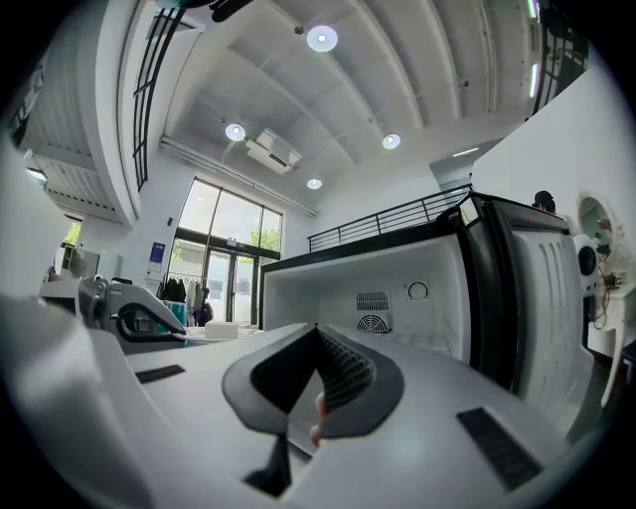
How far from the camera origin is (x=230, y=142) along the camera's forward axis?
11.818 feet

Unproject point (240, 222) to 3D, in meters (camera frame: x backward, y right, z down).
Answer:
(-4.317, -2.413, -0.919)

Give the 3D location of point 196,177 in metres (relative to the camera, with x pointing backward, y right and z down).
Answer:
(-3.418, -3.589, -2.179)

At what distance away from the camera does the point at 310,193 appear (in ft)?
19.749

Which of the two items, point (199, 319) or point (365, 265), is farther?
point (199, 319)

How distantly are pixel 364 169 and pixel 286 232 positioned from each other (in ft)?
11.587

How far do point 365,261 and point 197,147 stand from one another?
541.1 centimetres

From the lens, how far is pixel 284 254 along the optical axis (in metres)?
4.957

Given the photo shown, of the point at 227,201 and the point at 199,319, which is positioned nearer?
the point at 199,319

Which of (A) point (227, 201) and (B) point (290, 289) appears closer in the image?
(B) point (290, 289)

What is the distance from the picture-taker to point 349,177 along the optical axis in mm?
5151

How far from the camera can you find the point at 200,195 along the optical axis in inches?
137.74

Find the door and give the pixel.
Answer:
[537,288]

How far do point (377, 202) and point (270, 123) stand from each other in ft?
12.836

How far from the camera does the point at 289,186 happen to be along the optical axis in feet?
17.525

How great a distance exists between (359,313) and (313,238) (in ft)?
18.062

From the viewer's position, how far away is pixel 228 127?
2.739m

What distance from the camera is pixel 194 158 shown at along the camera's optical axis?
2.994 m
